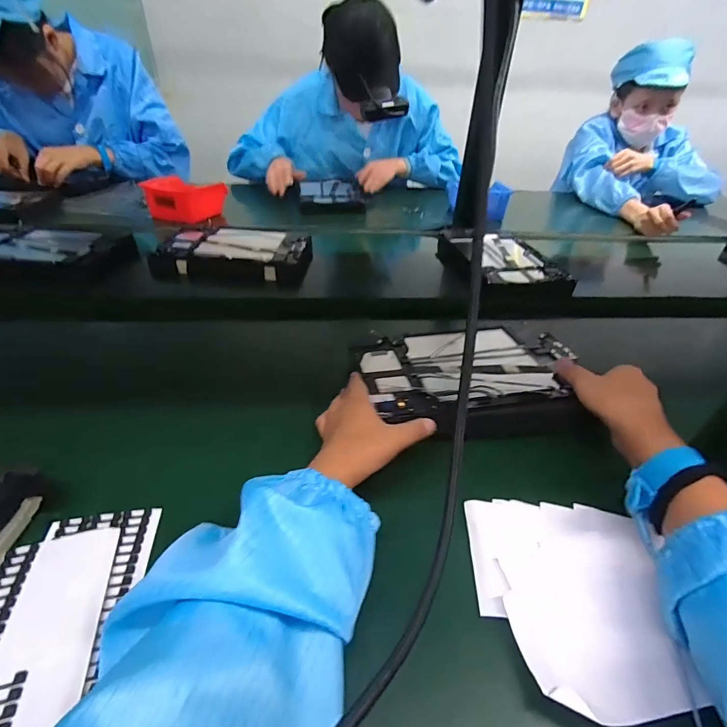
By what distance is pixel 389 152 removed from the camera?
1068 millimetres

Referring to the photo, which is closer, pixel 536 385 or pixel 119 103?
pixel 536 385

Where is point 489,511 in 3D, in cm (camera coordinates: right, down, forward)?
(9.7, 11.4, 30.3)

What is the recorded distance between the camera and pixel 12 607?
235 millimetres

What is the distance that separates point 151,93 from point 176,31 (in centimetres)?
84.5

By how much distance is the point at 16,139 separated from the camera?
2.976 feet

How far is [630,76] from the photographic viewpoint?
1.05 metres

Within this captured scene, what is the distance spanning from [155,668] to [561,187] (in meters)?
1.38

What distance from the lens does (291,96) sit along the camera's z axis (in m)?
1.01

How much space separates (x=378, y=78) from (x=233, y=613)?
100.3cm

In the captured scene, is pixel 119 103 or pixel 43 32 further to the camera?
pixel 119 103

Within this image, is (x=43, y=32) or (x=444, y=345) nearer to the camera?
(x=444, y=345)

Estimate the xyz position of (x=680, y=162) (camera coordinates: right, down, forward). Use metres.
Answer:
(0.872, -0.553, 1.082)

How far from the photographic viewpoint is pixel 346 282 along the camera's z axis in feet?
3.93

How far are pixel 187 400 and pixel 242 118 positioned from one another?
6.025ft

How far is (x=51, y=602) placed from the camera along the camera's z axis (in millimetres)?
237

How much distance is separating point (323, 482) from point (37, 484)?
22.0 cm

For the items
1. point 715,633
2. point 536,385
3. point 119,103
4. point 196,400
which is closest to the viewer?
point 715,633

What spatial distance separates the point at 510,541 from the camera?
0.28 metres

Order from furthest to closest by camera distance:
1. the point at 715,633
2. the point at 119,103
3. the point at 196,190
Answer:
the point at 119,103, the point at 196,190, the point at 715,633

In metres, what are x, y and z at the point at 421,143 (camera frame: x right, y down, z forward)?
(0.156, -0.590, 1.056)

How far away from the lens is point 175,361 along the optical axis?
20.63 inches

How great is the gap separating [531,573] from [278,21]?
2223 millimetres
